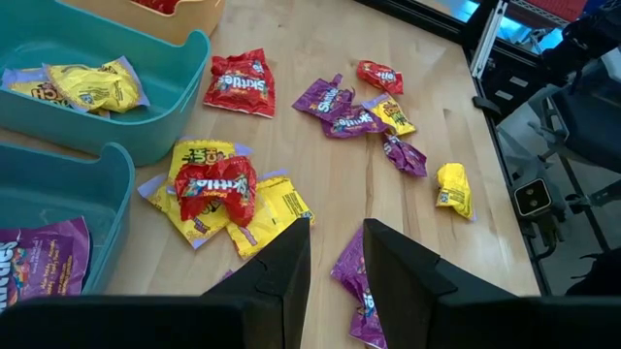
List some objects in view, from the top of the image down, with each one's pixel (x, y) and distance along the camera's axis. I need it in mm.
1. orange plastic bin: [189, 15]; 350 mm
2. teal plastic bin: [35, 32]; 319 mm
3. red Skittles bag: [381, 77]; 488 mm
4. red Skittles bag: [245, 82]; 374 mm
5. yellow candy bag: [34, 82]; 292 mm
6. yellow candy bag: [115, 86]; 312 mm
7. purple candy bag: [323, 100]; 419 mm
8. yellow candy bag: [384, 106]; 446 mm
9. purple candy bag: [356, 120]; 412 mm
10. yellow candy bag: [195, 151]; 308 mm
11. purple candy bag: [405, 156]; 404 mm
12. red Skittles bag: [232, 180]; 279 mm
13. teal plastic bin: [37, 189]; 247 mm
14. yellow candy bag: [455, 192]; 385 mm
15. yellow candy bag: [277, 204]; 308 mm
16. yellow candy bag: [197, 231]; 270 mm
17. purple candy bag: [50, 260]; 223 mm
18. purple candy bag: [349, 269]; 301 mm

